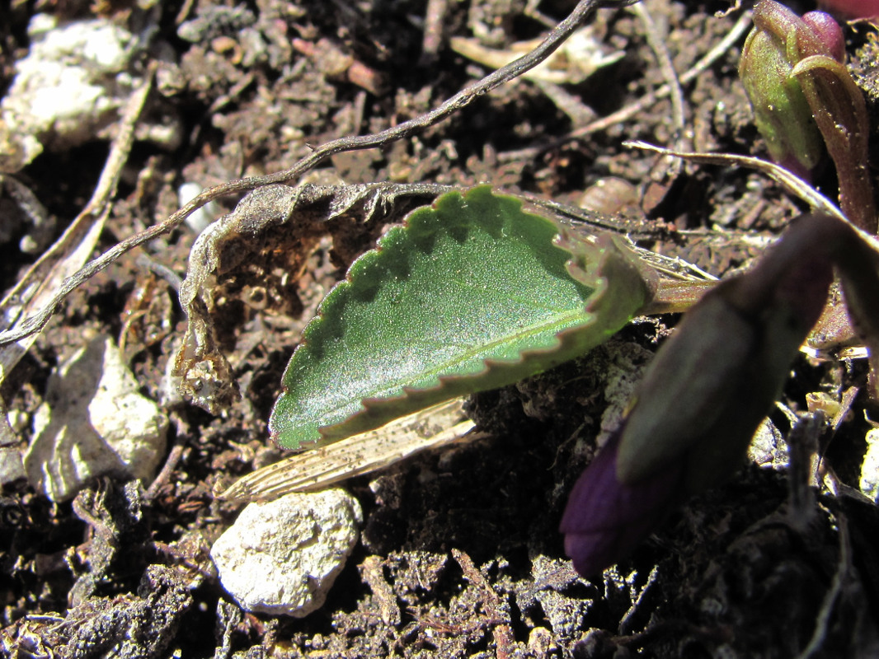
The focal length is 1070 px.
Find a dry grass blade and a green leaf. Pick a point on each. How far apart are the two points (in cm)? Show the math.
Dry grass blade: at (355, 455), depth ≈ 5.8 cm
Green leaf: at (453, 315), depth ≈ 5.3 cm
Gap across the image ≈ 0.9 cm
Depth gap = 5.8 - 5.3 = 0.5 cm
Distance = sqrt(gap across the image^2 + depth gap^2) = sqrt(0.9^2 + 0.5^2) = 1.0 cm
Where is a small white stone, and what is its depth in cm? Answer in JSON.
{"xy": [93, 424], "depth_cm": 6.0}
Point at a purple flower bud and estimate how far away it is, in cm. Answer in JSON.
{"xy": [703, 394], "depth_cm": 4.3}
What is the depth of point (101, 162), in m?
0.072
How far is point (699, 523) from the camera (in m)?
0.049
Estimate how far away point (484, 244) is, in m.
0.053
